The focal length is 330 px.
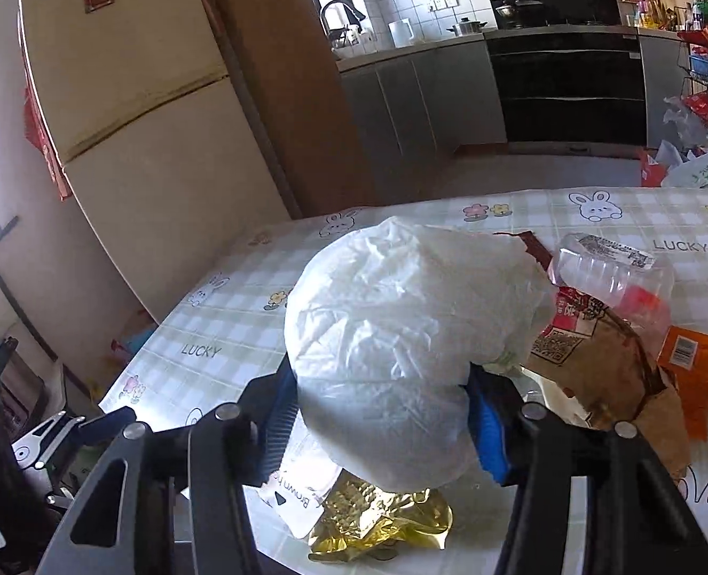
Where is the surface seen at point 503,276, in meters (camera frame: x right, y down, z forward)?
(0.055, -0.003, 0.113)

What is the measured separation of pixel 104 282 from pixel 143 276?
65.1 cm

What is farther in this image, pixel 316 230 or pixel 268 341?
pixel 316 230

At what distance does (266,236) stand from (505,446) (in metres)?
0.692

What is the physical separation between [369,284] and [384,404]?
40 mm

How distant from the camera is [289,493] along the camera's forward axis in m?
0.224

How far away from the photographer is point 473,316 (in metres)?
0.102

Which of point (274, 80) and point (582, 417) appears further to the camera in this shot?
point (274, 80)

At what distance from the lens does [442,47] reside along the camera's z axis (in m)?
1.502

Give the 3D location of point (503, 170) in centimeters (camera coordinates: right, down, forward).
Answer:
(83.6, -65.8, 163.3)

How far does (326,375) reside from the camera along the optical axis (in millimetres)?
103

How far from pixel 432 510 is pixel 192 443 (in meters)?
0.168

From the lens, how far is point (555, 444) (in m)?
0.061

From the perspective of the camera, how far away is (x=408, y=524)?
0.551 ft

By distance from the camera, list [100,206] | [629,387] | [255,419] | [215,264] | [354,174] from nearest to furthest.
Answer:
1. [255,419]
2. [629,387]
3. [100,206]
4. [215,264]
5. [354,174]

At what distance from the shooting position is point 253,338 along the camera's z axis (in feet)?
1.429

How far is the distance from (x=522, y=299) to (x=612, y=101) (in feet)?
6.421

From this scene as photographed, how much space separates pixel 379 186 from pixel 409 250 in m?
1.252

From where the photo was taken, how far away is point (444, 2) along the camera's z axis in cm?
165.4

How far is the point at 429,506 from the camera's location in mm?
170

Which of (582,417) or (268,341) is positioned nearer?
(582,417)

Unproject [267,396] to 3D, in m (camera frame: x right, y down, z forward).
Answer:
(-0.026, 0.032, 0.091)

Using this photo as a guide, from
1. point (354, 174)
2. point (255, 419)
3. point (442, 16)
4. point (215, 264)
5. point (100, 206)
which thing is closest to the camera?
point (255, 419)
